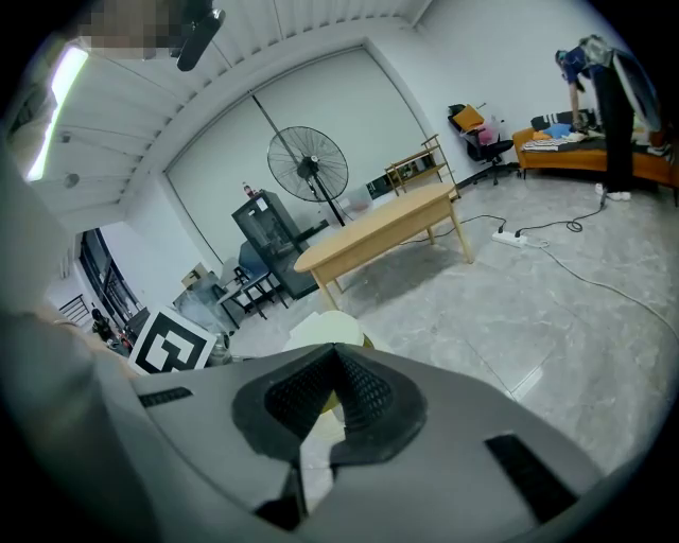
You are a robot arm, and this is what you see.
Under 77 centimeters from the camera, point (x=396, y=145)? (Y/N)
N
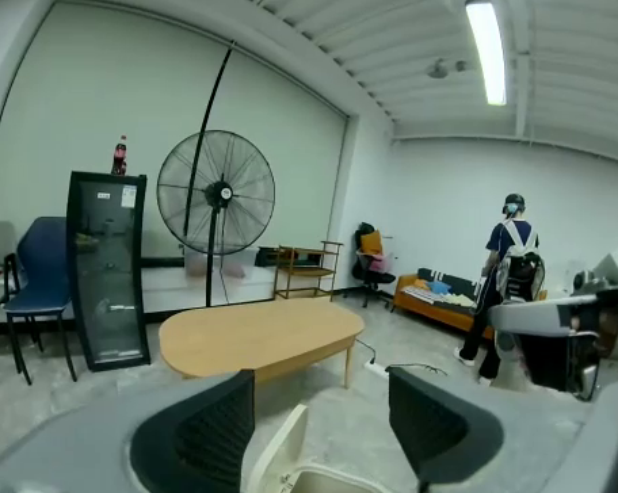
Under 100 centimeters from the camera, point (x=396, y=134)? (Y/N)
N
